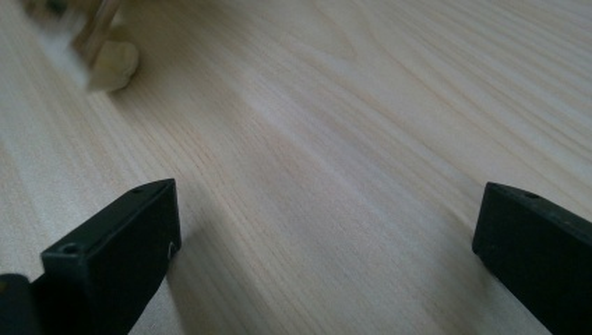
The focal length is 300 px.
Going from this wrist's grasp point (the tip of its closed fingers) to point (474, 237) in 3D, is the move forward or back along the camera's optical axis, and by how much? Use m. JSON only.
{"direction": "back", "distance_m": 0.019}

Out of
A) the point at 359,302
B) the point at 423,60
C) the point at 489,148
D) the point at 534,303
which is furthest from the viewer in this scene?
the point at 423,60

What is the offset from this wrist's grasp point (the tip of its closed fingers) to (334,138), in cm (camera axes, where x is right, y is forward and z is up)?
(0.6, 0.2, 1.9)

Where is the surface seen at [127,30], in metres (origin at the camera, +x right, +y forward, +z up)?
(-0.080, 0.143, 0.066)

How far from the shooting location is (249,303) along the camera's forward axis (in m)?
0.090

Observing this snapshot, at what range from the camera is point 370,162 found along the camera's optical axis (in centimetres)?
11.0

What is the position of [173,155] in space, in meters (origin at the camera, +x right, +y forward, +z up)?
(-0.045, 0.112, 0.005)

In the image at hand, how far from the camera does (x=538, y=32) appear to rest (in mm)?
139

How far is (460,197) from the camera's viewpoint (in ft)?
0.340

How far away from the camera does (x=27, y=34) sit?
143mm

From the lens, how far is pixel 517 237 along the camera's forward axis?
0.072 meters

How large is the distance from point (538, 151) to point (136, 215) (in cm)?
13.3

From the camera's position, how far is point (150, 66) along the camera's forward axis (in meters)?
0.132

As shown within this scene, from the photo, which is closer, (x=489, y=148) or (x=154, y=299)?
(x=154, y=299)

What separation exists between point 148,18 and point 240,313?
0.140 m

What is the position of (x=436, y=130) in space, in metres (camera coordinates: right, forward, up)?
(0.054, 0.116, 0.015)

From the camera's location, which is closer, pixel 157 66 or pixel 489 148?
pixel 489 148

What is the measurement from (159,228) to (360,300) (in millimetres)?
60

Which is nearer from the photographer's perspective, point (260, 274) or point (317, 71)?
point (260, 274)

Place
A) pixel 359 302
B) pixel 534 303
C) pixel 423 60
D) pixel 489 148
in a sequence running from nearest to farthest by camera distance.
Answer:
pixel 534 303, pixel 359 302, pixel 489 148, pixel 423 60

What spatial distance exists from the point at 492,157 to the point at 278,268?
87 millimetres

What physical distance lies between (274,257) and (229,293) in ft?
0.056

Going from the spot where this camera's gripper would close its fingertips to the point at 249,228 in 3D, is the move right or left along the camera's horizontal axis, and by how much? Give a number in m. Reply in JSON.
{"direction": "left", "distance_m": 0.024}

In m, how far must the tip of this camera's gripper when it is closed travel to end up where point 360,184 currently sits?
0.016

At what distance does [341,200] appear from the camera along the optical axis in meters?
0.104

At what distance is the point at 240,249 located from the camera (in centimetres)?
9.7

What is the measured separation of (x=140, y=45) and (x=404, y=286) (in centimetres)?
14.7
